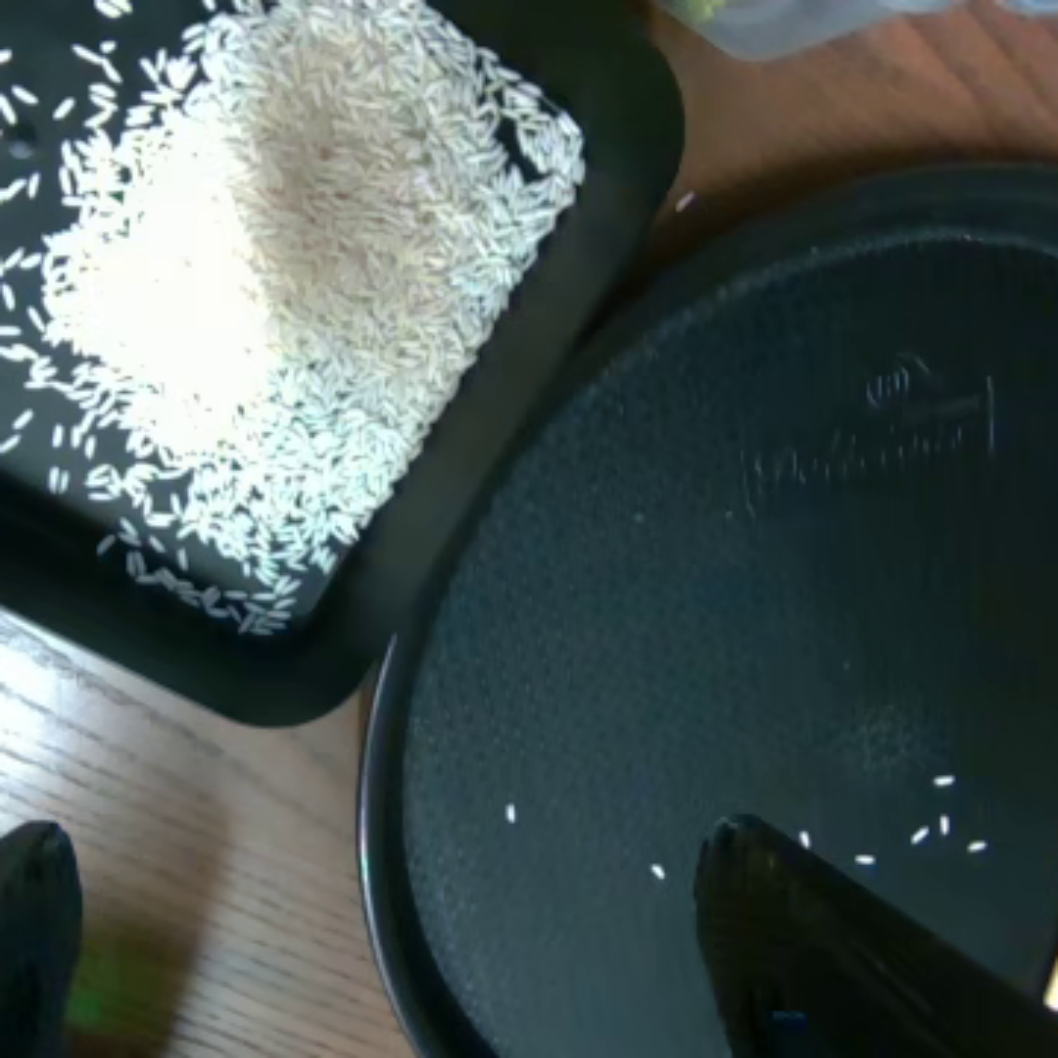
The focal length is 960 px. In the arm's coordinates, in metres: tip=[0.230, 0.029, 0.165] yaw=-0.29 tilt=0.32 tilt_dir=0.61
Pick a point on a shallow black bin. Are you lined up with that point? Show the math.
Shallow black bin: pixel (812, 592)
Going straight down, the gripper lands at: (260, 526)
Error right in the picture ≈ 0.171 m
Error up in the picture ≈ -0.027 m
Picture right, in the arm's axes = (cos(yaw), sin(yaw)) = (cos(-0.29), sin(-0.29)) = (0.958, -0.286)
Picture up, in the arm's axes = (-sin(yaw), cos(yaw)) = (0.286, 0.958)
Move = error right × picture right + error up × picture up = 0.171 × (0.958, -0.286) + (-0.027) × (0.286, 0.958) = (0.156, -0.075) m
New position = tip + move = (0.230, 0.029) + (0.156, -0.075) = (0.386, -0.046) m
Distance to move = √(0.156² + (-0.075)²) = 0.173 m
Lined up (within 0.02 m)? 0.173 ≥ 0.02, so no
